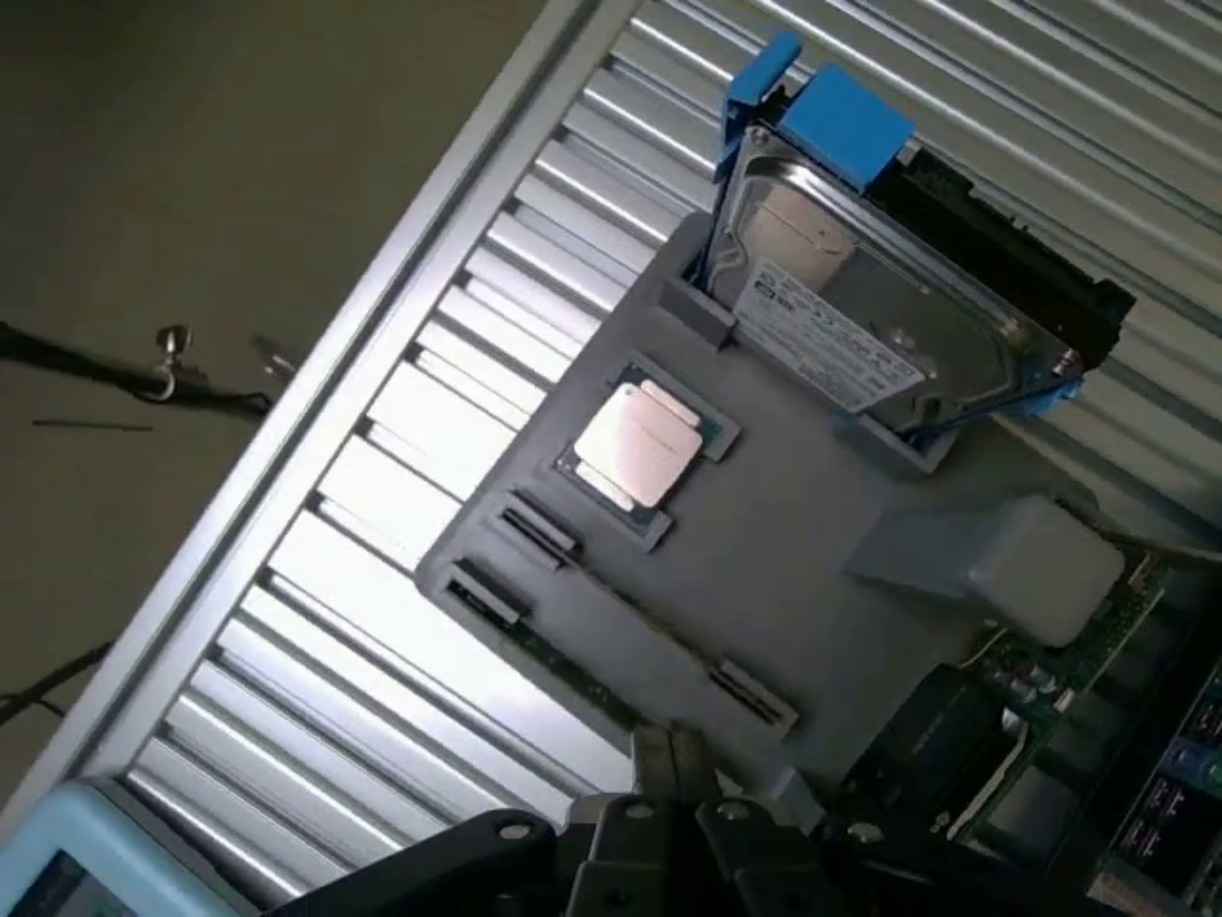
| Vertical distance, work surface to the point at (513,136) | 0.000m |
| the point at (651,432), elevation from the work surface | 0.022m |
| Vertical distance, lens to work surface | 0.329m |
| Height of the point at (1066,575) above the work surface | 0.147m |
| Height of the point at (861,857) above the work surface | 0.227m |
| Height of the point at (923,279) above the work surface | 0.150m |
